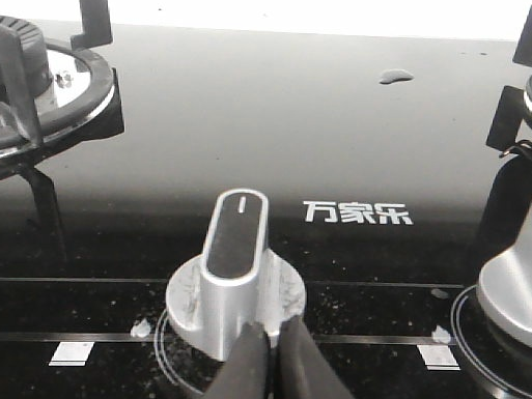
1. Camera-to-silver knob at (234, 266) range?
Looks like 0.133 m.
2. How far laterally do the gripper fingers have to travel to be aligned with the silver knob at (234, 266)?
Probably 0.010 m left.
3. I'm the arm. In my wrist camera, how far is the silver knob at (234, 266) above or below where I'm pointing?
Roughly 0.012 m up.
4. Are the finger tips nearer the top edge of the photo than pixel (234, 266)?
No.
